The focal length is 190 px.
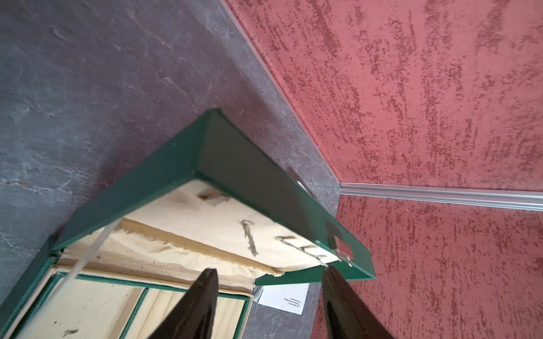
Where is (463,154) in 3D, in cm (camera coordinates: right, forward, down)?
(44.1, 43.3, -3.0)

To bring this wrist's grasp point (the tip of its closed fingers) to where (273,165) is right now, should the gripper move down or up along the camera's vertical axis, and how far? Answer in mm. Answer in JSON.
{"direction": "up", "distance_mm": 52}

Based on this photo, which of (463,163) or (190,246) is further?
(463,163)

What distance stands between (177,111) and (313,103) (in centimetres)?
32.1

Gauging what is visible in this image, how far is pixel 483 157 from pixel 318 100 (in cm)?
38.1

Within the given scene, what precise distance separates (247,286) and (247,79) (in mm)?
320

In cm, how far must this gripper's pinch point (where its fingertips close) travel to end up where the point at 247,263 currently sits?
14.7

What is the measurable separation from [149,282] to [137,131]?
15.1 cm

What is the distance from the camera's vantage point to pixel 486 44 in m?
0.261

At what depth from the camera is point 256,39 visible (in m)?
0.375

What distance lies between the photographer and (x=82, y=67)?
0.185 meters

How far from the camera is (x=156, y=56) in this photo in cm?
23.5

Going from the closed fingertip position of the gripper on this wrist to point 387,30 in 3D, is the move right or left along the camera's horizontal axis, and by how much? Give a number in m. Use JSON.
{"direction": "right", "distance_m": 0.178}

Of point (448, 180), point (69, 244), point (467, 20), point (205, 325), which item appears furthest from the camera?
point (448, 180)

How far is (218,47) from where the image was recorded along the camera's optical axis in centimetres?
30.3

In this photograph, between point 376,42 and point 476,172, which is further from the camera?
point 476,172

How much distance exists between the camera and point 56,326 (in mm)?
145

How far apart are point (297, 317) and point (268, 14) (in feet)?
2.052

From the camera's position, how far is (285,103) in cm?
43.8

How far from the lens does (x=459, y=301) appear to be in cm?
45.8

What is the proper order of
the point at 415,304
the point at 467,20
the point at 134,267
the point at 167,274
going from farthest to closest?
1. the point at 415,304
2. the point at 467,20
3. the point at 167,274
4. the point at 134,267

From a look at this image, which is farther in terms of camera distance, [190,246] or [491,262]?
[491,262]

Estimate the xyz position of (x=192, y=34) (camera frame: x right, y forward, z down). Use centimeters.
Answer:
(-10.9, 27.0, -17.8)

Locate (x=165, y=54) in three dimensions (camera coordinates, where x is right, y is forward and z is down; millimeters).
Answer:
(-133, 242, -136)

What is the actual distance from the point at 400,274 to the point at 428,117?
41.4 cm

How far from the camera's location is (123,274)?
0.162 metres

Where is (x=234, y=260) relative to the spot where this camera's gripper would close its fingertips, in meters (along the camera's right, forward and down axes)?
(-0.040, 0.120, 0.047)
